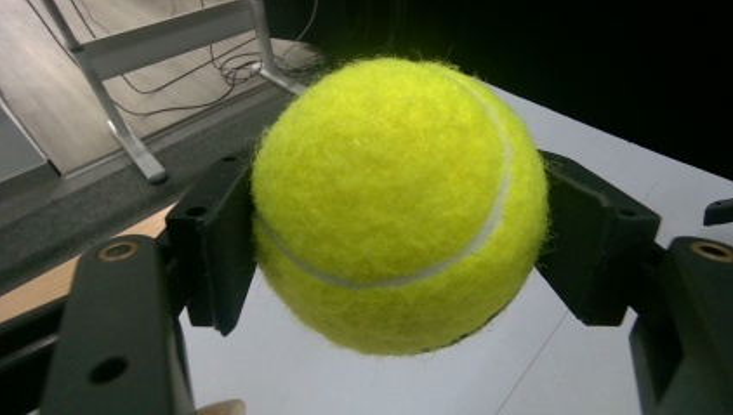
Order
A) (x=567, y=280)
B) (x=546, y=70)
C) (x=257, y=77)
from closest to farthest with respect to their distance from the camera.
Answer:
1. (x=567, y=280)
2. (x=546, y=70)
3. (x=257, y=77)

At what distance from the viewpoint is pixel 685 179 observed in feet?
1.465

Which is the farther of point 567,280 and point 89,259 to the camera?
point 567,280

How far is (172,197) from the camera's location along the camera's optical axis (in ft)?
4.593

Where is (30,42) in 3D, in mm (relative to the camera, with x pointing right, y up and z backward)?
(-2140, 1052, -2383)

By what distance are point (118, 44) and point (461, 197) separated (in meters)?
1.787

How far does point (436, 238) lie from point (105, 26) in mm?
3277

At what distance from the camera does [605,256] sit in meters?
0.079

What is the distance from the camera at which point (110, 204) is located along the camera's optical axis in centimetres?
137.7

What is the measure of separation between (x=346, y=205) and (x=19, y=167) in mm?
1839

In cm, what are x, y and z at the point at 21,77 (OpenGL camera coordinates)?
(-189.6, 71.7, -205.7)

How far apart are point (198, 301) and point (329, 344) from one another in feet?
0.805

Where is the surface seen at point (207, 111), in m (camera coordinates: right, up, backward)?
(-0.768, 0.462, -1.813)

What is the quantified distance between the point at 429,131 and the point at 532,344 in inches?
11.55

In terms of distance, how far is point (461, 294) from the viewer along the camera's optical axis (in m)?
0.076

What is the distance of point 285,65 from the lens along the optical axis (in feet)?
6.920

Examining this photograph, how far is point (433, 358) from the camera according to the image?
0.986ft

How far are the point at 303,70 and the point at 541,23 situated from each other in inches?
51.07

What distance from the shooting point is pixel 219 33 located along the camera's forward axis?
5.651 feet

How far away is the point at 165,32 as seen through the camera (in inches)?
60.79

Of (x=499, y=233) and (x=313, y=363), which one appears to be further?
(x=313, y=363)

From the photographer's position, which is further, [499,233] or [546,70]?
[546,70]

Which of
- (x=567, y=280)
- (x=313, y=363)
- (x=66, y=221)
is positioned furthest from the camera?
(x=66, y=221)
